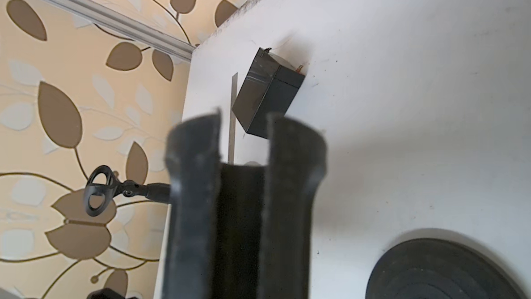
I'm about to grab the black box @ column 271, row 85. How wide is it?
about 7.6 cm

